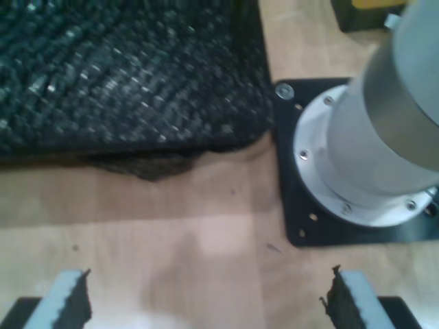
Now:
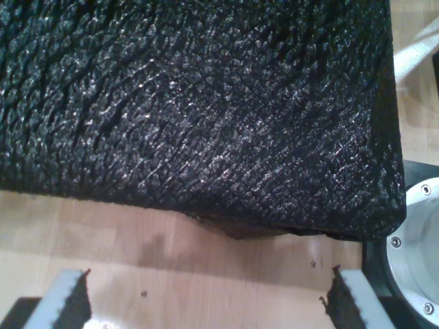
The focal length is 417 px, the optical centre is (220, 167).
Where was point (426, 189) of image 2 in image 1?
[329, 101]
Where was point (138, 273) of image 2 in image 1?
[68, 231]
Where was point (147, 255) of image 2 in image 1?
[73, 214]
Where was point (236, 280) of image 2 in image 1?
[162, 220]
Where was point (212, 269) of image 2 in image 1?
[137, 214]
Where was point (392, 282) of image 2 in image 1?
[307, 192]
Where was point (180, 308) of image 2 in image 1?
[112, 254]
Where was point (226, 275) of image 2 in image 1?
[152, 217]
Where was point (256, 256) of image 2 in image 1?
[177, 195]
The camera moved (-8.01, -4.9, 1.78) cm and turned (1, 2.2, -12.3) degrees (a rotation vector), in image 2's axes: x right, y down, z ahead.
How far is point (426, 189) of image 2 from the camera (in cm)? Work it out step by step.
Same point in image 1: (329, 101)
Lens distortion: small
With the camera's turn undone = (329, 101) rotated by (-1, -2.2, 12.3) degrees = (323, 132)
Disparity in x = 323 - 426 = -103 px
Pixels from centre = 323 - 220 = 103 px
Depth = (focal length · move right - pixels from centre · move ahead) / disparity = (417 · (-8.01) - 103 · 1.78) / (-103) = (-3340.17 - 183.34) / (-103) = -3523.51 / (-103) = 34.2 cm
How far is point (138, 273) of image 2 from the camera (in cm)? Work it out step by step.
Same point in image 1: (68, 231)
Lens distortion: small
With the camera's turn undone = (68, 231) rotated by (-1, -2.2, 12.3) degrees = (38, 203)
Disparity in x = 38 - 138 = -100 px
Pixels from centre = 38 - 220 = -182 px
Depth = (focal length · move right - pixels from centre · move ahead) / disparity = (417 · (-8.01) - (-182) · 1.78) / (-100) = (-3340.17 - (-323.96)) / (-100) = -3016.21 / (-100) = 30.2 cm
